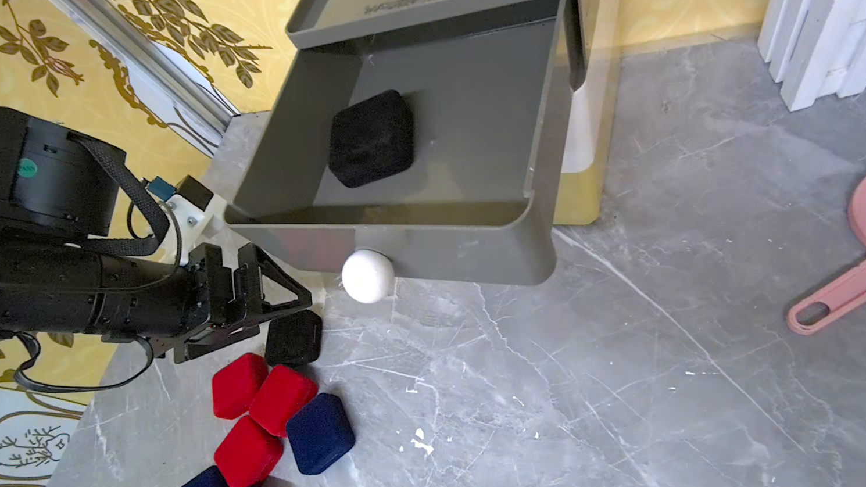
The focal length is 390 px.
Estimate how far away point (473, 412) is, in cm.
35.4
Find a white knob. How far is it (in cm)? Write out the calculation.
Pixel: (369, 269)
Endpoints: (342, 276), (394, 276)
Span in pixels = 394 - 342 = 52 px
Real span: about 2.9 cm
Distance = focal length * real span / span in pixels = 390 * 2.9 / 52 = 21.8 cm
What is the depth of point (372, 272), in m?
0.216
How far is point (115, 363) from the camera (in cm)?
55.7
